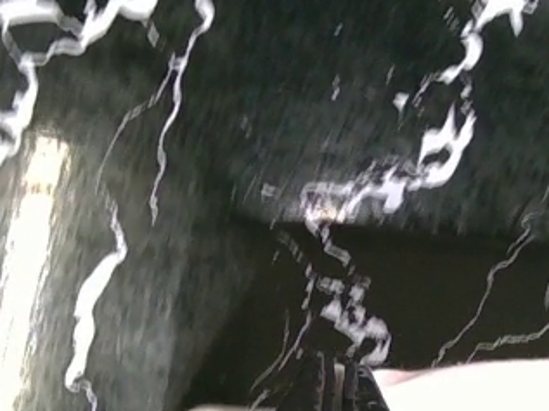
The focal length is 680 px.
Would pixel <54, 236> be more than 40 cm from the camera in this shot?
No
Please report the distance between the lens and pixel <452, 71>. Use centimetres. A rough figure will do. Leave out the unit.
22
Give me the range from the camera to pixel <388, 87>. Use centimetres. A rough figure will do. Leave out the unit.
22
